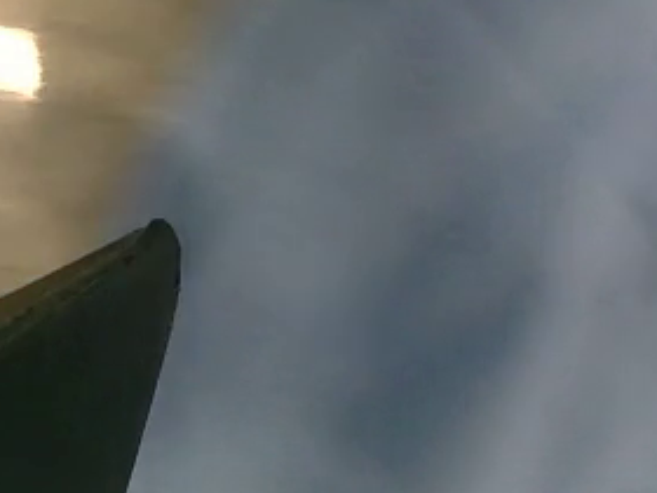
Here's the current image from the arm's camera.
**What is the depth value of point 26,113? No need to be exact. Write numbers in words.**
sixteen centimetres

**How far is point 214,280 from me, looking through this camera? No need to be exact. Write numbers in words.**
seventeen centimetres

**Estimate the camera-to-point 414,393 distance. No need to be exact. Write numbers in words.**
nineteen centimetres

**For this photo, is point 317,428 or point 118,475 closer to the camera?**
point 118,475

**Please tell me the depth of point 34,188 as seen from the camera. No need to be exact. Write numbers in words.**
sixteen centimetres

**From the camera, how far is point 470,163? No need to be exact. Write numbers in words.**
seventeen centimetres

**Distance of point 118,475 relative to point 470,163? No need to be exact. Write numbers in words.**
eight centimetres

